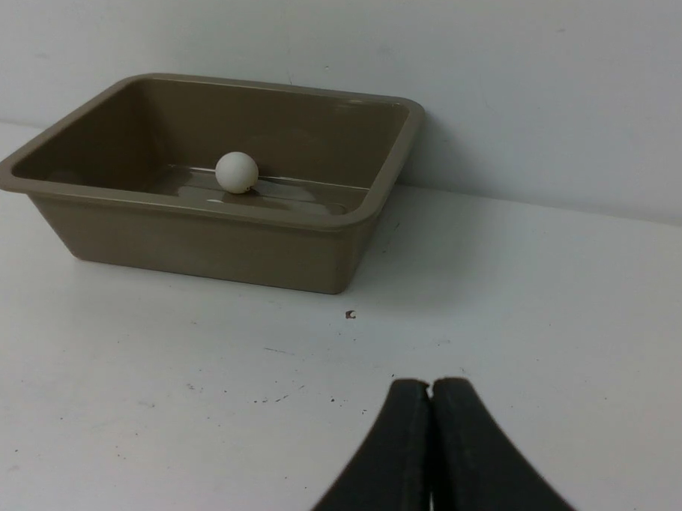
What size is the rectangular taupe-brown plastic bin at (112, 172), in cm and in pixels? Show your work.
True size ≈ 30.8 cm
Edge pixels: (9, 156), (386, 198)
Apparent size = √((386 − 9)² + (198 − 156)²) = 379 px
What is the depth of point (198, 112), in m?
0.683
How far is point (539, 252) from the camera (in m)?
0.597
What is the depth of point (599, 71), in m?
0.580
